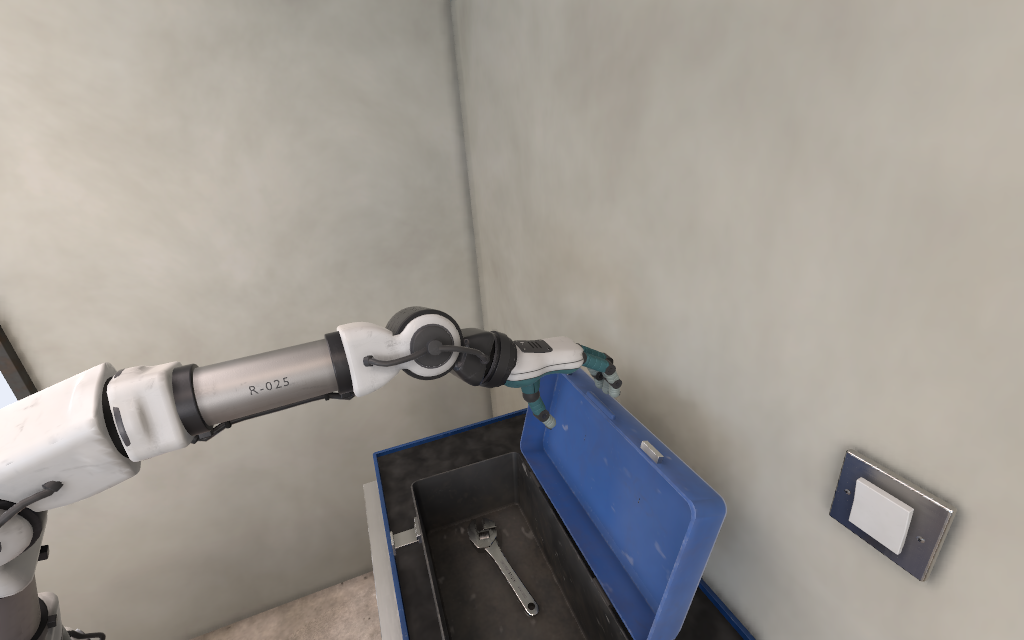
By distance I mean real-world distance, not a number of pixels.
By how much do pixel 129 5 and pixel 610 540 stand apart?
152.9 centimetres

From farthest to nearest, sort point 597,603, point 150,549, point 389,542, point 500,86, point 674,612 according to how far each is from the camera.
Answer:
point 150,549 > point 500,86 > point 389,542 > point 597,603 > point 674,612

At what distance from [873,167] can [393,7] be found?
1.290 meters

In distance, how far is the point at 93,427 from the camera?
0.323 m

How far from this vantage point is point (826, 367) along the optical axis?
1.459 ft

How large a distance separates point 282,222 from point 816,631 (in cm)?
144.8

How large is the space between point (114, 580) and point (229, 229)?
4.110ft

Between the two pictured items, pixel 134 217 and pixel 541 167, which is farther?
pixel 134 217

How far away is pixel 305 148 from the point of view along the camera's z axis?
1255mm

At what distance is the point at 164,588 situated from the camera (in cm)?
153.8

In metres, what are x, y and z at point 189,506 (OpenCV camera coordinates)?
(-1.078, 0.623, 1.474)

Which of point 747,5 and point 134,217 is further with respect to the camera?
point 134,217

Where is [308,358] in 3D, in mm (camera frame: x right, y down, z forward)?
(-187, 35, 406)

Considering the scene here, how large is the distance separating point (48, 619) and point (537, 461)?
64.5cm

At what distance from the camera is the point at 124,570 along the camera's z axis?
57.69 inches

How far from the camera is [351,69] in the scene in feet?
4.043

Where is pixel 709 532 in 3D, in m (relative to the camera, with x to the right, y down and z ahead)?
(0.207, 0.223, 0.463)

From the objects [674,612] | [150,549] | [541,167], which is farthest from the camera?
[150,549]

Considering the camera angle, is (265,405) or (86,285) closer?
(265,405)

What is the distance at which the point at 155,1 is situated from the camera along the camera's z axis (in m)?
1.043

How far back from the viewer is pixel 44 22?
0.988 meters

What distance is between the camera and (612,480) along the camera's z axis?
2.153ft

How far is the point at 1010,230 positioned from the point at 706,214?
274 mm
